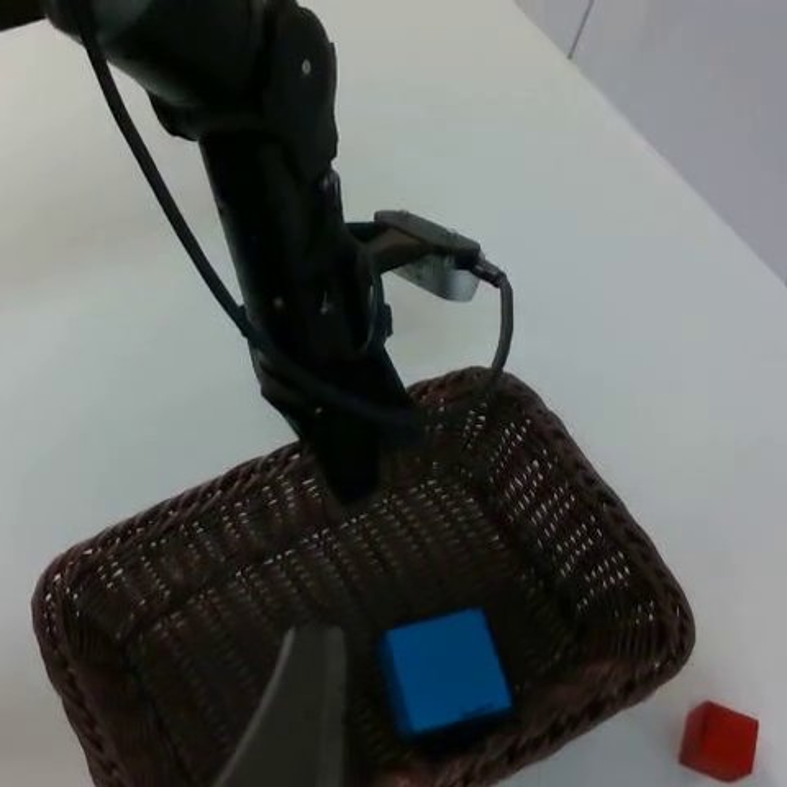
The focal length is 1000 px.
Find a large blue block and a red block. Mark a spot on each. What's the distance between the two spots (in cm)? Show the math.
Large blue block: at (446, 673), depth: about 48.7 cm
Red block: at (717, 738), depth: about 52.1 cm
Gap in the image plane: about 15.0 cm
Depth gap = 52.1 - 48.7 = 3.4 cm
Distance = sqrt(gap in the image plane^2 + depth gap^2) = sqrt(15.0^2 + 3.4^2) = 15.4 cm
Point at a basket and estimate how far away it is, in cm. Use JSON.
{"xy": [77, 579], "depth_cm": 49.8}
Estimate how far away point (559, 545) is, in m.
0.562
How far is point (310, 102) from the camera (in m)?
0.397
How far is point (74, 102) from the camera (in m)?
0.747
